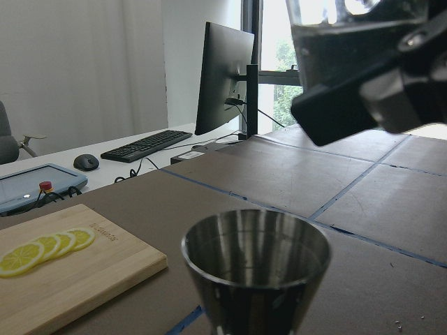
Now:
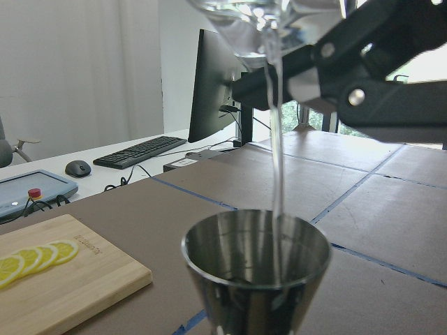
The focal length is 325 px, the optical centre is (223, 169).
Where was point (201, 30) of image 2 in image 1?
[207, 23]
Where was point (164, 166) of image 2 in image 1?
[171, 158]
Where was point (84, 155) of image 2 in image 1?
[90, 150]
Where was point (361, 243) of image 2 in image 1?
[369, 229]
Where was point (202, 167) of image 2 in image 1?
[209, 159]
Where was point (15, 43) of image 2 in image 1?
[19, 39]
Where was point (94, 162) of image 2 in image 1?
[102, 156]
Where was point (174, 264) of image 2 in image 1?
hidden
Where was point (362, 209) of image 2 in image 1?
[370, 197]
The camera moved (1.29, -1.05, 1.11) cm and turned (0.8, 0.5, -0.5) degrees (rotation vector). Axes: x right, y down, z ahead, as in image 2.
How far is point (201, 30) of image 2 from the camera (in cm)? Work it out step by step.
Match in image 1: (207, 23)
Lens distortion: small
Corrected for the turn = (207, 23) rotated by (-0.8, -0.5, 0.5) degrees = (206, 28)
Parallax in x = 206 - 201 = 5 px, too small to triangulate
Depth by eye: about 87.5 cm
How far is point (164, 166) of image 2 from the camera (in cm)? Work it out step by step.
Match in image 1: (171, 158)
Lens distortion: small
Corrected for the turn = (171, 158) rotated by (-0.8, -0.5, 0.5) degrees = (168, 162)
Parallax in x = 168 - 164 = 4 px, too small to triangulate
Depth by eye: about 98.8 cm
